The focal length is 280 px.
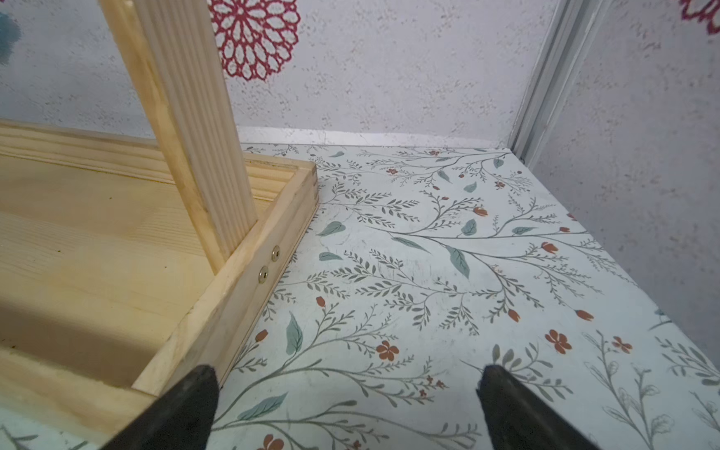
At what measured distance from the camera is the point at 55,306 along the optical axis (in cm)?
20.9

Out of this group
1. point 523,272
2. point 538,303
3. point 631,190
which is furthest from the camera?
point 631,190

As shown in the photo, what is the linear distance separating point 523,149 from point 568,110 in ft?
0.273

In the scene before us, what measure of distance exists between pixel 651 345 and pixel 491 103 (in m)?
0.390

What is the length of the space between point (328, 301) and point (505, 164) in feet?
1.187

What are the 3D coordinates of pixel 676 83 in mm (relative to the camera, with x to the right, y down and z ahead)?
(310, -130, 285)

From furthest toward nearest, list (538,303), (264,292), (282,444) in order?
(538,303) > (264,292) > (282,444)

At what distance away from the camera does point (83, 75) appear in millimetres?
432

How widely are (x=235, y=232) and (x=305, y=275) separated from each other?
0.075 meters

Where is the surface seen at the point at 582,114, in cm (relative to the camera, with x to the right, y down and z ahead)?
(30.5, -14.1, 39.3)

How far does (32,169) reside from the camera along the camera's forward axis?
0.356 meters

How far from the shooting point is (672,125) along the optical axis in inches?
11.28

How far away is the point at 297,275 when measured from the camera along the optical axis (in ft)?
0.800

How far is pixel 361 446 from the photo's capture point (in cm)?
15.8

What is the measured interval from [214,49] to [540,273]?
0.312m

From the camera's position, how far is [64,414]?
0.413ft

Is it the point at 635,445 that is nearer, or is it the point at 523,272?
the point at 635,445

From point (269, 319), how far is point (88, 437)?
0.109m

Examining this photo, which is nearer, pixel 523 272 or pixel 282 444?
pixel 282 444

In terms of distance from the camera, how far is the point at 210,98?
15.5 cm

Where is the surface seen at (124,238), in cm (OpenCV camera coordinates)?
(-24.1, 1.3, 27.0)

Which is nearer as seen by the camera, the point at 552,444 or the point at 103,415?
the point at 552,444

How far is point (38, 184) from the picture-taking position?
0.331 m
